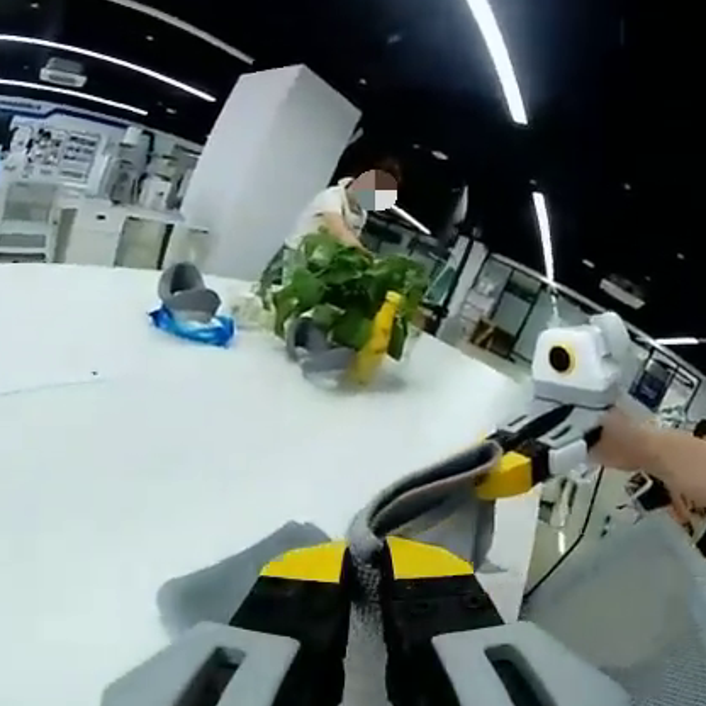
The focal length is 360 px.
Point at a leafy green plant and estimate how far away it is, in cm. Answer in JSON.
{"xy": [336, 285], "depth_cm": 72.0}
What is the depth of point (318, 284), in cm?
72.4
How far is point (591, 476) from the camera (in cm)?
107.3
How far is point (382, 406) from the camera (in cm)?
72.2
